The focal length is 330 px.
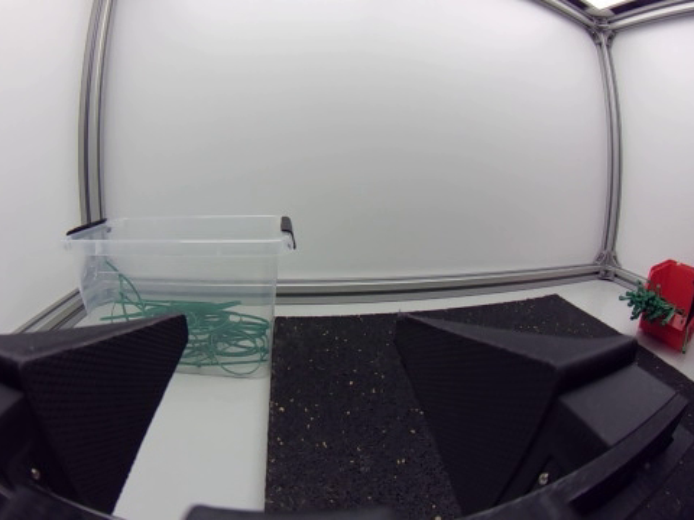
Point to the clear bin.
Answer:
[181, 237]

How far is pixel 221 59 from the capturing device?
1.651ft

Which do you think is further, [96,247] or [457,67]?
[457,67]

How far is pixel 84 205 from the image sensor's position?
0.469 m

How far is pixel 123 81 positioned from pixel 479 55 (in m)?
0.770

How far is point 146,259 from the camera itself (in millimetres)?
292

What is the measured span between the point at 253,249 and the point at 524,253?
2.271 ft

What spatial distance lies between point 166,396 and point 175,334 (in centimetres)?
28.7

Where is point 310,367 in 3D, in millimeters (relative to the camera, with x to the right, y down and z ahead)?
(-42, 132, 385)

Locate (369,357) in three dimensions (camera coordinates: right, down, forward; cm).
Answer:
(3.2, 12.7, 41.7)

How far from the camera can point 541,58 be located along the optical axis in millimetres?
623

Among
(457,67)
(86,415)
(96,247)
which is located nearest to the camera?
(86,415)

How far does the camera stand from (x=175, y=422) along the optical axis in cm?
26.9

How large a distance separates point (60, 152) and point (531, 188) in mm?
1003

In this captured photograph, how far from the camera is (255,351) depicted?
1.179 feet

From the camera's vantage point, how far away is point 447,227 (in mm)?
680

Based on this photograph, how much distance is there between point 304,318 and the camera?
0.518 meters

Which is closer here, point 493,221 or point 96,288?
point 96,288
